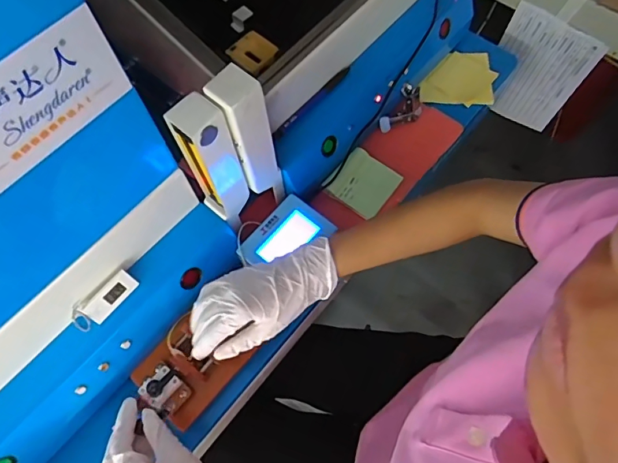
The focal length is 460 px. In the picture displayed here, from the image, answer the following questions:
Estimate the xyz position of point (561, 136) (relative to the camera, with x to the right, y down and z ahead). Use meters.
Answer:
(0.686, -0.258, 1.240)

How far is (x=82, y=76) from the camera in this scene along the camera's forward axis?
1.012 ft

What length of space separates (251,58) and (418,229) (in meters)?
0.288

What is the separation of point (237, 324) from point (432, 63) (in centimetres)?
51.3

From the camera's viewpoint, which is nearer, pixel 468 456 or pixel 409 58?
pixel 468 456

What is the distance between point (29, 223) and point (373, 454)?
1.530 ft

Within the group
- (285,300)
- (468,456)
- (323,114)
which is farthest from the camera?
(323,114)

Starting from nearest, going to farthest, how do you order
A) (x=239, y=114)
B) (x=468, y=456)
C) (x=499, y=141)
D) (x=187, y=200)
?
(x=468, y=456) < (x=239, y=114) < (x=187, y=200) < (x=499, y=141)

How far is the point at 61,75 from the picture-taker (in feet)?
0.974

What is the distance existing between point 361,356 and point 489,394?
0.387 metres

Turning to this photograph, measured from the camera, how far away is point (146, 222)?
1.629ft

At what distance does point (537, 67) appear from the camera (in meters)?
0.734

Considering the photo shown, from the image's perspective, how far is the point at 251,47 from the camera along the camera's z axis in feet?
1.815

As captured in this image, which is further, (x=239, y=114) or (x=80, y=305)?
(x=80, y=305)

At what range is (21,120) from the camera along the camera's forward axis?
11.58 inches

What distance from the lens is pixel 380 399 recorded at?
0.654 m

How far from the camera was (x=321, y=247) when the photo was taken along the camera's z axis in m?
0.481

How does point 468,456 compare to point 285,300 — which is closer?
point 468,456

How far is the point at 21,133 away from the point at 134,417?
29.4cm

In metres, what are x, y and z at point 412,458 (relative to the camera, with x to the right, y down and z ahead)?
(0.075, 0.164, 0.329)

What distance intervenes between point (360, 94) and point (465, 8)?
0.232 m

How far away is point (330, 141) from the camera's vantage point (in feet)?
1.873

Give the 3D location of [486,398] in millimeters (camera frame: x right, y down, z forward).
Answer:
(120, 113, 308)
